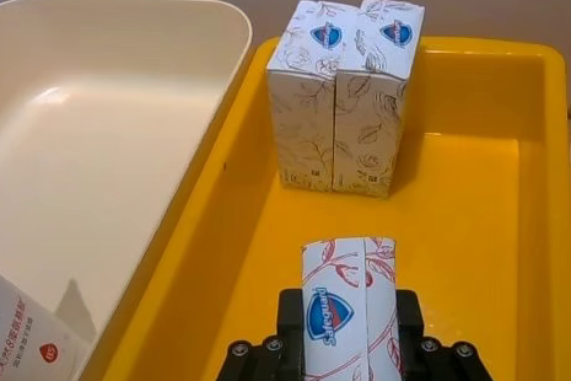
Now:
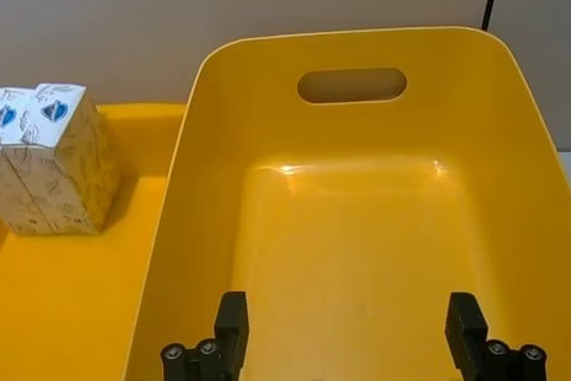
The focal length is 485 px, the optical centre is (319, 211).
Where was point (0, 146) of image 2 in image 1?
[333, 72]
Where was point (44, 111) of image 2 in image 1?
[385, 32]
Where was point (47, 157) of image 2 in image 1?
[388, 92]
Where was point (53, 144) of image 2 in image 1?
[405, 75]
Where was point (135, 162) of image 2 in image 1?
[425, 113]
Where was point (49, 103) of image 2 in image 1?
[388, 23]
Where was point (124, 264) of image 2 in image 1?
[422, 240]
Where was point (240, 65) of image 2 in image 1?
out of view
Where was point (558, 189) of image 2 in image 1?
out of view
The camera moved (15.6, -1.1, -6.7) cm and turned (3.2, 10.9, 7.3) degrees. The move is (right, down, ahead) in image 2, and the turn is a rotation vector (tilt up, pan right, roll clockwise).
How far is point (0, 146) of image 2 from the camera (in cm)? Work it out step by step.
Same point in image 1: (333, 72)
Lens distortion: small
Without the rotation = (333, 72) rotated by (-3.2, -10.9, -7.3) degrees = (225, 104)
Parallax in x = 225 - 0 = 225 px
Pixels from centre = 225 - 319 = -94 px
Depth = (focal length * move right - pixels from centre * move ahead) / parallax = (485 * 15.6 - (-94) * (-6.7)) / 225 = (7566 - 629.8) / 225 = 6936.2 / 225 = 30.8 cm
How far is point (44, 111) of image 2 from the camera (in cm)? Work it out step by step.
Same point in image 1: (385, 32)
Lens distortion: small
Without the rotation = (385, 32) rotated by (-3.2, -10.9, -7.3) degrees = (271, 62)
Parallax in x = 271 - 44 = 227 px
Pixels from centre = 271 - 319 = -48 px
Depth = (focal length * move right - pixels from centre * move ahead) / parallax = (485 * 15.6 - (-48) * (-6.7)) / 227 = (7566 - 321.6) / 227 = 7244.4 / 227 = 31.9 cm
